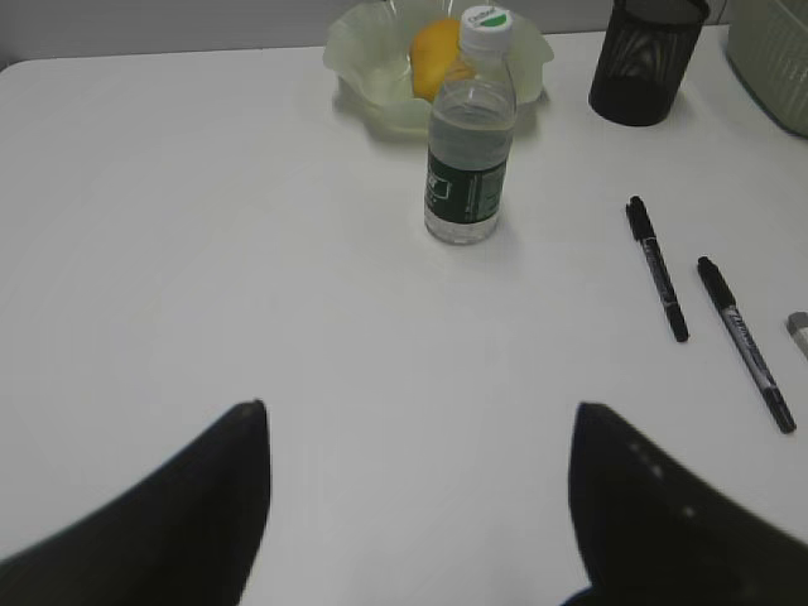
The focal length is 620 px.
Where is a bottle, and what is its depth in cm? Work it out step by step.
Position in the image: (472, 119)
Edges: (431, 118), (511, 131)
Size in pixels = sqrt((511 - 431)**2 + (131 - 118)**2) = 81 px
True size ~ 5.4 cm
Distance from the camera = focal length * true size / size in pixels = 620 * 5.4 / 81 = 41.3 cm
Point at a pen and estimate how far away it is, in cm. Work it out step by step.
Position in the image: (722, 297)
Edges: (701, 258), (792, 430)
Size in pixels = sqrt((792 - 701)**2 + (430 - 258)**2) = 195 px
True size ~ 14.0 cm
Distance from the camera = focal length * true size / size in pixels = 620 * 14.0 / 195 = 44.5 cm
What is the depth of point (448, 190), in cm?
44.8
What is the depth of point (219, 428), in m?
0.104
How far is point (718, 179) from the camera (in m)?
0.551
